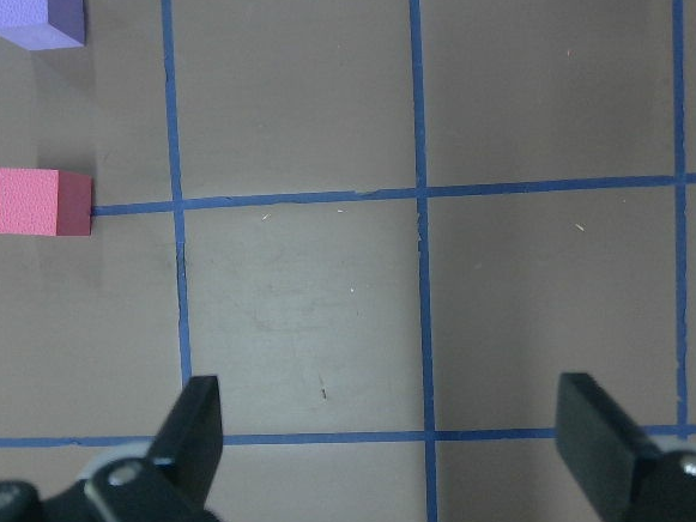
The depth of point [364, 454] is 55 cm.
Point [451, 193] appears at a camera distance of 53 cm.
From the look of it, point [321, 247] is 54 cm from the camera.
The depth of point [1, 381] is 57 cm.
The Euclidean distance from point [364, 454] to point [309, 137] measures 31 cm.
